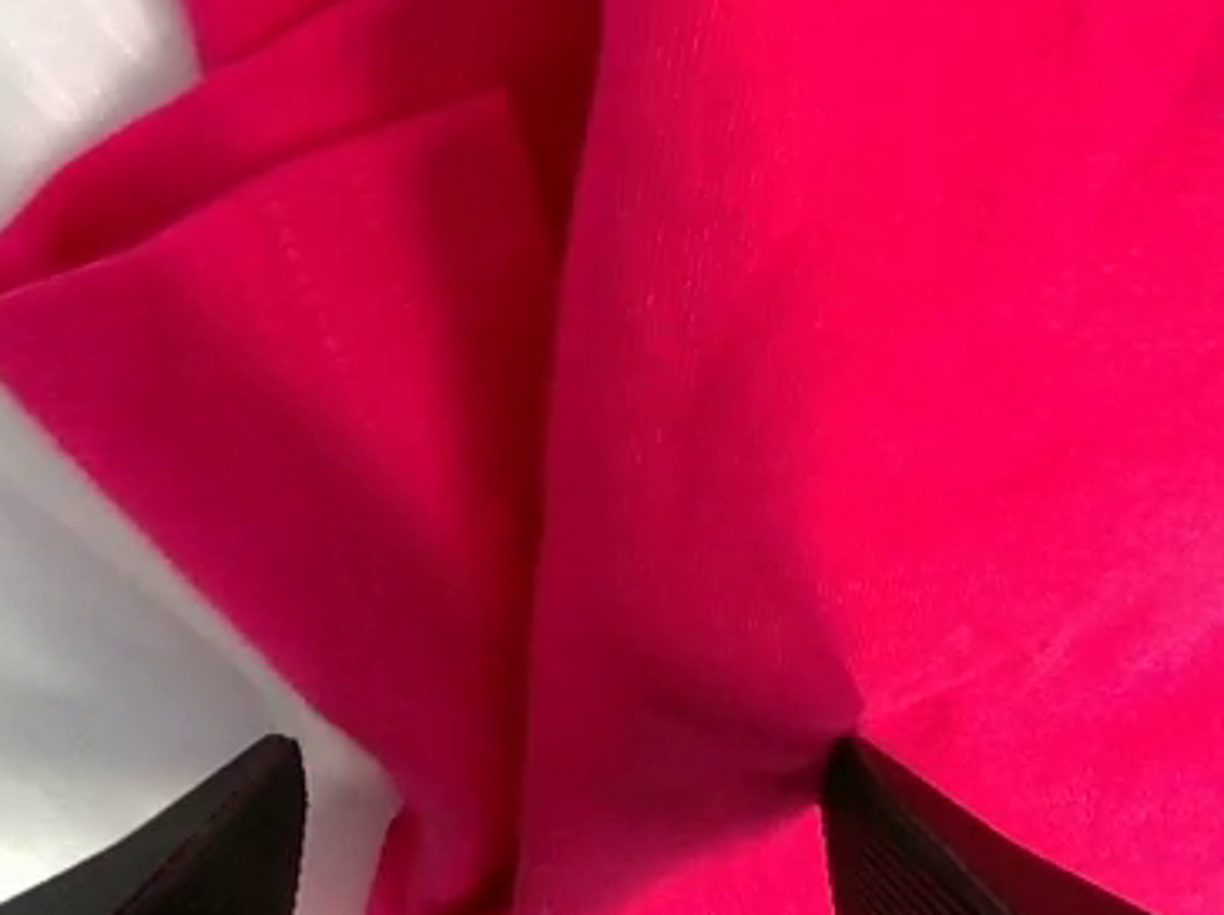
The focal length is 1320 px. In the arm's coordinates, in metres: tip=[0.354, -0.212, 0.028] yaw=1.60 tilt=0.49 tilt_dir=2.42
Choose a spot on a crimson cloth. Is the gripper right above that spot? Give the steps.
Crimson cloth: pixel (726, 286)
Going straight down, the gripper lands at: (560, 771)
Offset right in the picture: about 0.010 m
Offset up in the picture: about 0.059 m
Picture right, in the arm's axes = (cos(yaw), sin(yaw)) = (cos(1.60), sin(1.60)) = (-0.029, 1.000)
Picture up, in the arm's axes = (-sin(yaw), cos(yaw)) = (-1.000, -0.029)
Move = offset right * picture right + offset up * picture up = 0.010 * (-0.029, 1.000) + 0.059 * (-1.000, -0.029) = (-0.059, 0.008) m
New position = tip + move = (0.354, -0.212) + (-0.059, 0.008) = (0.295, -0.204) m
Distance to move = sqrt((-0.059)^2 + 0.008^2) = 0.060 m
Lined up (within 0.02 m)? 0.060 >= 0.02, so no
